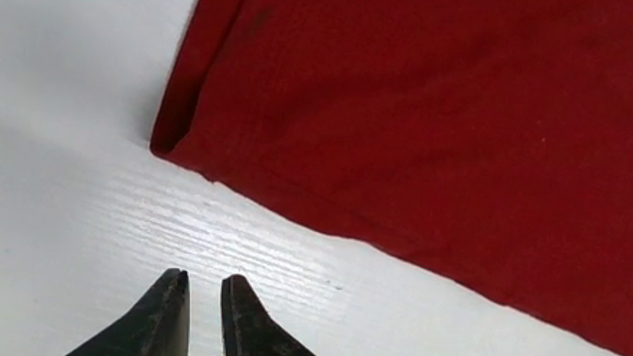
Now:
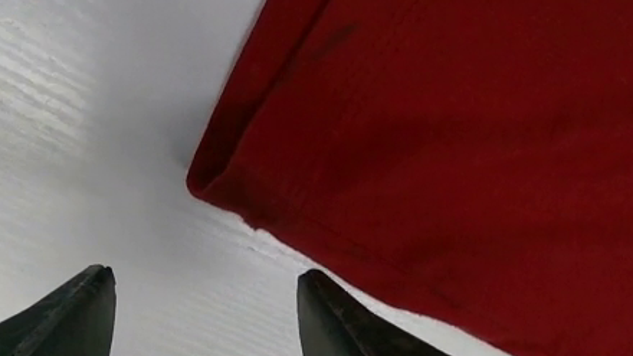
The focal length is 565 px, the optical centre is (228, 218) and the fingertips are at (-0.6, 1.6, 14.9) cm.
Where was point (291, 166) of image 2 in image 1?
[237, 124]
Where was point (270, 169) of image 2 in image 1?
[222, 128]
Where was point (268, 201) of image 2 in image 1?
[224, 152]
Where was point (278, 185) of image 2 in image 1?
[230, 141]
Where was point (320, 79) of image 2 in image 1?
[248, 55]
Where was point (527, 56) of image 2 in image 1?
[396, 24]
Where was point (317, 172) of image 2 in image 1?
[257, 127]
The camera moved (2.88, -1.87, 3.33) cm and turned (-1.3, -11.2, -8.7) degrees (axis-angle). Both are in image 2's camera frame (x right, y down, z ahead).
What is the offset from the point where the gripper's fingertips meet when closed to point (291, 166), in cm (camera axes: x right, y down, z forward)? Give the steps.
In image 1: (237, 124)
Lens distortion: small
Without the rotation = (237, 124) rotated by (1.3, 11.2, 8.7) degrees = (365, 119)
Disparity in x = 365 − 291 = 74 px
Pixels from centre = 365 − 228 = 137 px
Depth = (focal length × move right − pixels from centre × move ahead) ÷ disparity = (565 × 2.88 − 137 × 3.33) ÷ 74 = (1627.2 − 456.21) ÷ 74 = 1170.99 ÷ 74 = 15.8 cm
Right of the camera = (x − centre x) × depth ÷ focal length = (291 − 228) × 15.8 ÷ 565 = 1.8 cm
Down from the camera = (y − centre y) × depth ÷ focal length = (166 − 218) × 15.8 ÷ 565 = -1.5 cm
Offset = (right, down, depth) − fingertips = (1.8, -1.5, 15.8) − (-0.6, 1.6, 14.9) = (2.4, -3.1, 0.9) cm
If I closed now, would that point be between the fingertips? no
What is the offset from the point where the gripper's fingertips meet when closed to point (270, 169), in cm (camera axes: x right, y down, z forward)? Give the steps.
In image 1: (222, 128)
Lens distortion: small
Without the rotation = (222, 128) rotated by (1.3, 11.2, 8.7) degrees = (349, 122)
Disparity in x = 349 − 270 = 79 px
Pixels from centre = 349 − 228 = 121 px
Depth = (focal length × move right − pixels from centre × move ahead) ÷ disparity = (565 × 2.88 − 121 × 3.33) ÷ 79 = (1627.2 − 402.93) ÷ 79 = 1224.27 ÷ 79 = 15.5 cm
Right of the camera = (x − centre x) × depth ÷ focal length = (270 − 228) × 15.5 ÷ 565 = 1.2 cm
Down from the camera = (y − centre y) × depth ÷ focal length = (169 − 218) × 15.5 ÷ 565 = -1.3 cm
Offset = (right, down, depth) − fingertips = (1.2, -1.3, 15.5) − (-0.6, 1.6, 14.9) = (1.8, -2.9, 0.6) cm
If I closed now, would that point be between the fingertips? no
